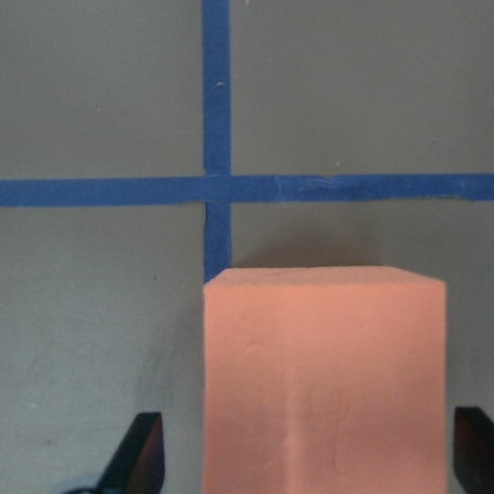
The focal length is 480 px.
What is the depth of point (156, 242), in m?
0.175
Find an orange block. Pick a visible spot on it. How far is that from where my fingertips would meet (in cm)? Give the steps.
Where the fingertips would meet: pixel (305, 420), depth ≈ 16.0 cm
Orange block: pixel (325, 396), depth ≈ 11.4 cm
Ahead = object depth - fingertip depth = 11.4 - 16.0 = -4.6 cm
Right of the fingertips ≈ 0.1 cm
Down from the fingertips ≈ -2.2 cm
Total distance = √(ahead² + right² + down²) = √((-4.6)² + 0.1² + (-2.2)²) = 5.1 cm
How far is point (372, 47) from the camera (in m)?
0.172
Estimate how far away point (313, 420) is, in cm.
11.4
